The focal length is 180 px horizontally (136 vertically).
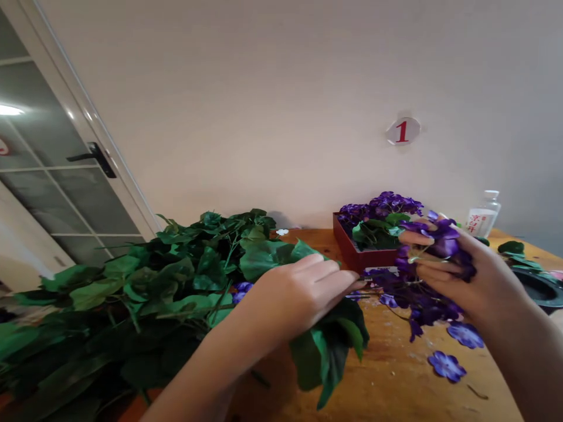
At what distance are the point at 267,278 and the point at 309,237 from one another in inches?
20.96

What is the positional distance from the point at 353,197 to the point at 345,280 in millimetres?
567

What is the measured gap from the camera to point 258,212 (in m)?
0.707

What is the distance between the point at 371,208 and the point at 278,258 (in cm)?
47.1

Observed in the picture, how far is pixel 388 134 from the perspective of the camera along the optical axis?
535mm

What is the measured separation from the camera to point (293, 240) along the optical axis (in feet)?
2.187

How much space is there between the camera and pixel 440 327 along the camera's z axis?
274mm

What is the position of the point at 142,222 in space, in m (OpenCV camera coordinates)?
(-0.629, 0.073, 0.984)

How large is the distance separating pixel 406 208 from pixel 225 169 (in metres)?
0.656

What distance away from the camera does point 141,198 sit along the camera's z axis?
35.86 inches

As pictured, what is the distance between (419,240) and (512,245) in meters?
0.601

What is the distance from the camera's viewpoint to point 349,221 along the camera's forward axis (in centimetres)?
58.2

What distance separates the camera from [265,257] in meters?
0.210

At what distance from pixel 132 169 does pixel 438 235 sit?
102.7 cm

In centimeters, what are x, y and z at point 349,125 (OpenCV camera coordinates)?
(21.9, -36.1, 56.1)

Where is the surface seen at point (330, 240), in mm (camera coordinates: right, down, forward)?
(181, 144, 643)

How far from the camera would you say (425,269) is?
0.154 meters

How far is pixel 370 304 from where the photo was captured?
13.69 inches
